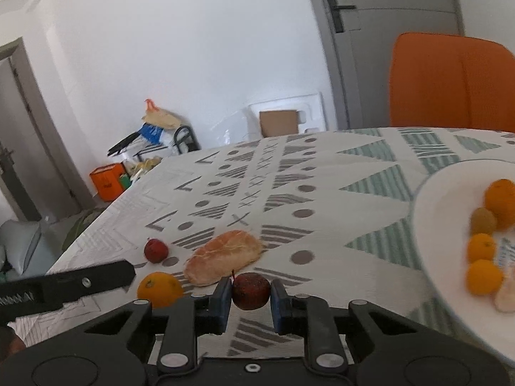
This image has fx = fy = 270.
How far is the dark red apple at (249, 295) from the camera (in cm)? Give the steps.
True size ≈ 1.9 cm
Endpoints: (248, 310), (252, 272)
Size in the image = √((252 − 248)² + (310 − 272)²) = 38 px
Distance = focal length × true size / size in the image = 270 × 1.9 / 38 = 13.5 cm
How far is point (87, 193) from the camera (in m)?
2.320
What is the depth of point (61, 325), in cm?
21.0
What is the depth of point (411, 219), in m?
0.155
